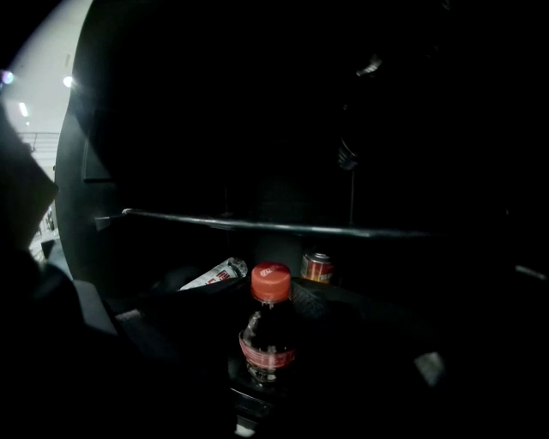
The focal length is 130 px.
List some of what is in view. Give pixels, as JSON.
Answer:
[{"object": "soda bottle", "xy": [267, 350]}]

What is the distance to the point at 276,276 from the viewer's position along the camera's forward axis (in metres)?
0.098

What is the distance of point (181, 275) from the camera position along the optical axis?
0.214m

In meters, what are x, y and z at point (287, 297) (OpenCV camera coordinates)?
(0.013, 0.068, 0.096)

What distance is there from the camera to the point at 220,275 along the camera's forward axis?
25.6cm

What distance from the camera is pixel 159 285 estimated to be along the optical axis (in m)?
0.168

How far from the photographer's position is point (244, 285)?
0.095 metres

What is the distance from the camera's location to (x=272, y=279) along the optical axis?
0.313ft

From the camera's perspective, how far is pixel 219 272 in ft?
0.862

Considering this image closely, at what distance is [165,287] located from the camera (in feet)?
0.585
